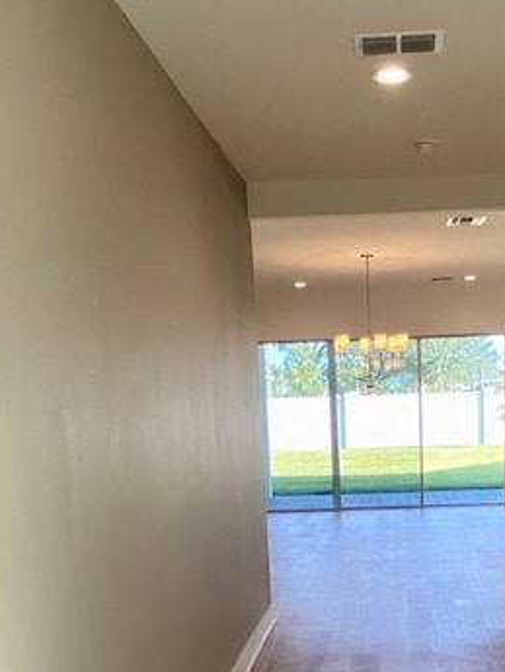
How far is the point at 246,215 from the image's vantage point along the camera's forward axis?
17.5ft

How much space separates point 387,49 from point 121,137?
106cm

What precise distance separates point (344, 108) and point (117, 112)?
1375 mm

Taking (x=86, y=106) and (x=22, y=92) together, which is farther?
(x=86, y=106)

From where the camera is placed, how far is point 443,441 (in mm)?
11119

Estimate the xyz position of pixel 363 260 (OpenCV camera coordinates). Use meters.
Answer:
(1.13, -0.70, 8.58)

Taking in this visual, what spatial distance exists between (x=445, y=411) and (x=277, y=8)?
28.6 ft

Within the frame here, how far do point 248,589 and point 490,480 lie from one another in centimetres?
748

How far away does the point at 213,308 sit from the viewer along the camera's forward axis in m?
4.26

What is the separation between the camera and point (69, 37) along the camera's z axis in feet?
8.31

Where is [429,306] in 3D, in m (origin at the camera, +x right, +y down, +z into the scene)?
(2.28, -0.33, 10.75)

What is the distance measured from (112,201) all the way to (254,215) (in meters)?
2.69

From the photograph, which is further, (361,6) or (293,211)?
(293,211)

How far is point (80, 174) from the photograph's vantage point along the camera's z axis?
8.26 ft

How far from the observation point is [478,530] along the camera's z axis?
862 centimetres

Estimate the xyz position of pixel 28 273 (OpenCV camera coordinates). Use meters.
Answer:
(-0.51, -0.12, 2.08)

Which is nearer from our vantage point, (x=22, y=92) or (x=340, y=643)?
(x=22, y=92)

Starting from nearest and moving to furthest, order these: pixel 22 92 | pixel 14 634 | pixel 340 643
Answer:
pixel 14 634 < pixel 22 92 < pixel 340 643

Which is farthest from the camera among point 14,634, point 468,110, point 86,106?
point 468,110

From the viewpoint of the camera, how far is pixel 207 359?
13.3 feet

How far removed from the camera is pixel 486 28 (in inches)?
124

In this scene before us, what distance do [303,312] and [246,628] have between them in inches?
263

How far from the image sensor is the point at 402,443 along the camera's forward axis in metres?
11.2
